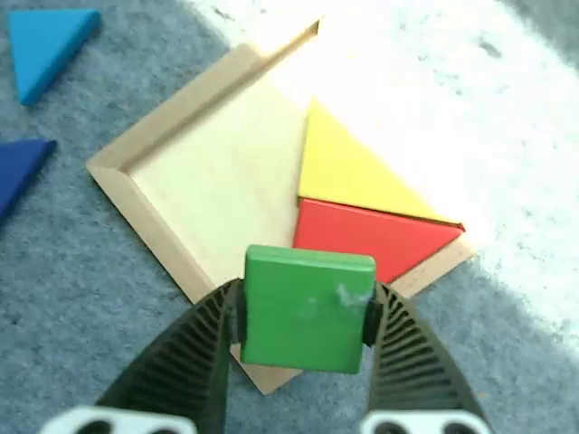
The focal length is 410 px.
What's the spatial distance between the spot at pixel (430, 268) and the spot at pixel (498, 348), in cm? Tell me briefly.
Roughly 5.3 cm.
What's the spatial distance between the spot at pixel (422, 291) and the spot at pixel (230, 322), in cm? Tell me briefly.
Roughly 10.3 cm.
What's the spatial distance between the spot at pixel (274, 107) and the spot at pixel (412, 185), in cm? Tell me briefly.
Roughly 6.5 cm.
What depth does the camera see the spot at pixel (412, 185) at, in cm? Tell me briefly.
Estimated at 16.7 cm.
Find the distance between the spot at pixel (430, 268) and the camera. Give it in cm. Tell me briefly.
17.1 cm from the camera.
